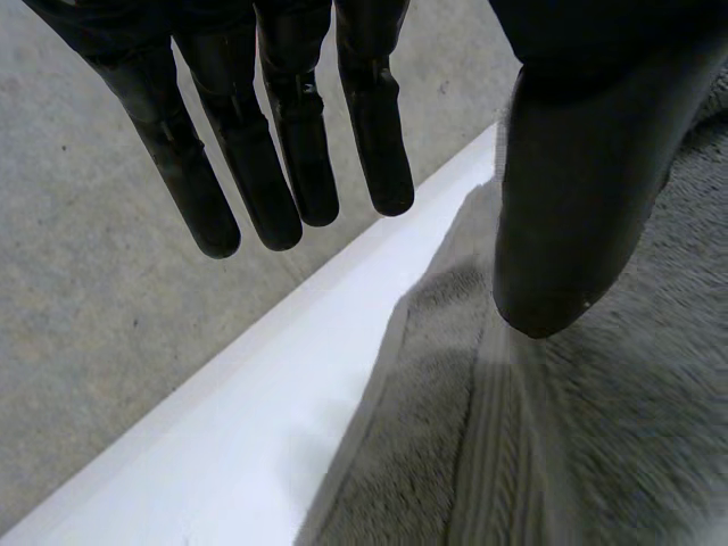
**Question:** Could you work out the distance between the spot at (205, 373) and the spot at (57, 289) in millimetres? No need to be exact.
**Answer:** 201 mm

**Question:** depth from camera for the spot at (323, 96)
(in millimetres) No need to be exact.
**Answer:** 688 mm

**Question:** Give me the range from the camera to the spot at (415, 17). (in millimetres) No need to be exact.
**Answer:** 766 mm

**Question:** How much distance separates the camera from the spot at (17, 80) in millimetres? No need to be exact.
**Answer:** 519 mm

**Question:** Work out how far the spot at (249, 234) is from the camera's viewpoint. (in millimetres) No need to be exact.
**Answer:** 633 mm

**Question:** Depth to the spot at (57, 289), please. (in millimetres) No need to be exact.
**Answer:** 530 mm

**Question:** I want to know how far the spot at (205, 373) is from the camera. (in millimetres) No need to be exact.
**Answer:** 554 mm

**Question:** Distance of the spot at (27, 502) from the lens in millimetres? No need to be exact.
**Answer:** 512 mm

